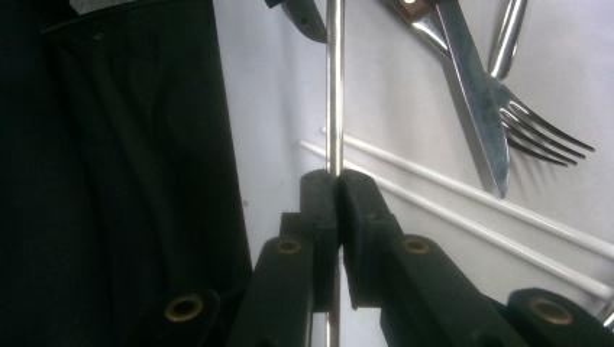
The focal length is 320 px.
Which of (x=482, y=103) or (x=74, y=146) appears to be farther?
(x=74, y=146)

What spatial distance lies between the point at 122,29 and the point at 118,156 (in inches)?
4.90

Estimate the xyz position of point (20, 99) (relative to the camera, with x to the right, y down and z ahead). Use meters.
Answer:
(-0.183, -0.048, 0.201)

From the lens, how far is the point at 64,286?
182 millimetres

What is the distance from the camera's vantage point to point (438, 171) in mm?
163

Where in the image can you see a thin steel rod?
(333,87)

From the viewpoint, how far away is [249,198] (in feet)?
0.556

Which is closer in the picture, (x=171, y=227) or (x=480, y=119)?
(x=480, y=119)

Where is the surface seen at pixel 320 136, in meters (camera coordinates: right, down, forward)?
(0.008, -0.020, 0.171)

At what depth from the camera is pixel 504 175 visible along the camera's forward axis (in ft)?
0.509

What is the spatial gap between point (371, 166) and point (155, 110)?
16.7 cm

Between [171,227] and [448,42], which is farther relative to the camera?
[171,227]

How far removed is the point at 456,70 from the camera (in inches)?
6.45

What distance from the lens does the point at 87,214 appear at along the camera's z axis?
0.650ft

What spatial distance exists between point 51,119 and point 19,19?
0.286 feet

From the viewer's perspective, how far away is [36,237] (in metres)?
0.181

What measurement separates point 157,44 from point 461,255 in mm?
265

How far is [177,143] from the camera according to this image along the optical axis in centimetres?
22.8
